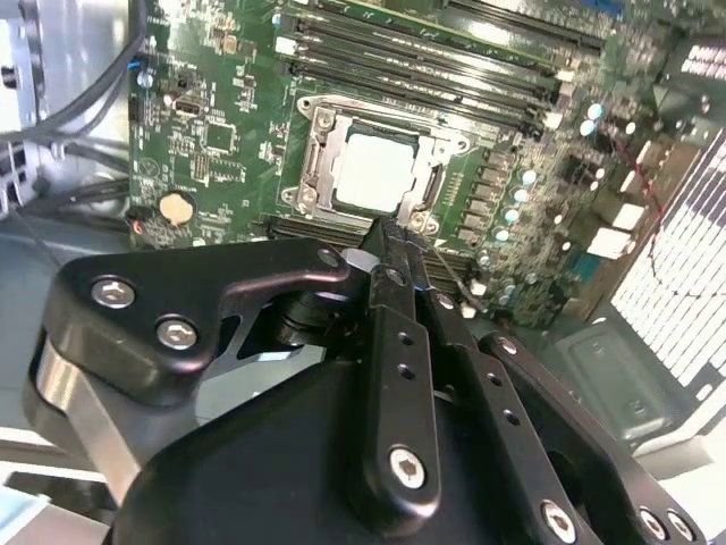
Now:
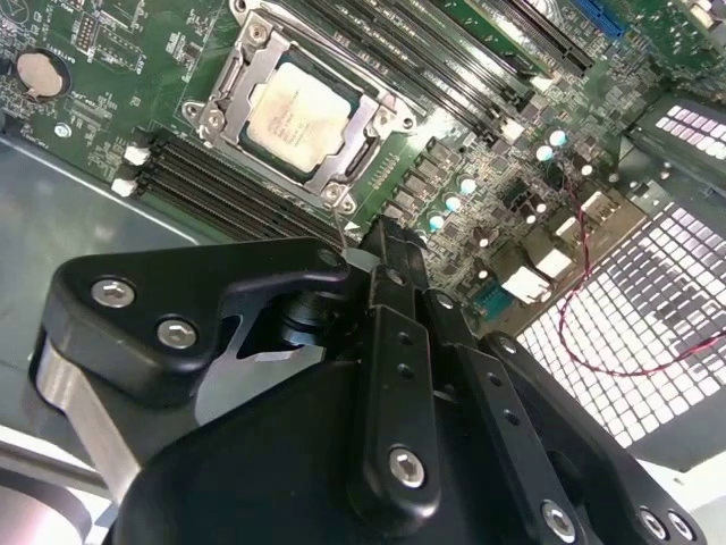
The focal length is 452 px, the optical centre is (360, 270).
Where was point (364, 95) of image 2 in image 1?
[420, 136]
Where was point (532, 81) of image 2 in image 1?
[557, 76]
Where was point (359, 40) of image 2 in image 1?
[403, 96]
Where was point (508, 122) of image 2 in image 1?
[547, 115]
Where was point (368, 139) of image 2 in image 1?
[433, 168]
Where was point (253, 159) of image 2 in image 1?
[346, 216]
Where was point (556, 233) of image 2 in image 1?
[621, 190]
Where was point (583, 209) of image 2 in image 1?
[639, 162]
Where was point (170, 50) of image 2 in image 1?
[262, 156]
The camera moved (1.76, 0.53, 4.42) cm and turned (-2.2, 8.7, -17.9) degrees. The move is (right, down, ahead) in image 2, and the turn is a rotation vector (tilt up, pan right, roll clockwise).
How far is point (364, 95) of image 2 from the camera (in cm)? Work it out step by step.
Match in image 1: (420, 136)
Lens distortion: small
Without the rotation = (420, 136) rotated by (2.2, -8.7, 17.9) degrees = (393, 134)
Disparity in y = 134 - 95 = 39 px
Pixels from centre = 134 - 270 = -136 px
Depth = (focal length * move down - pixels from centre * move ahead) / disparity = (452 * 0.53 - (-136) * 4.42) / 39 = (239.56 - (-601.12)) / 39 = 840.68 / 39 = 21.6 cm
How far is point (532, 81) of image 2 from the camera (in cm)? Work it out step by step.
Match in image 1: (557, 76)
Lens distortion: small
Without the rotation = (557, 76) rotated by (2.2, -8.7, 17.9) degrees = (532, 125)
Disparity in y = 125 - 81 = 44 px
Pixels from centre = 125 - 270 = -145 px
Depth = (focal length * move down - pixels from centre * move ahead) / disparity = (452 * 0.53 - (-145) * 4.42) / 44 = (239.56 - (-640.9)) / 44 = 880.46 / 44 = 20.0 cm
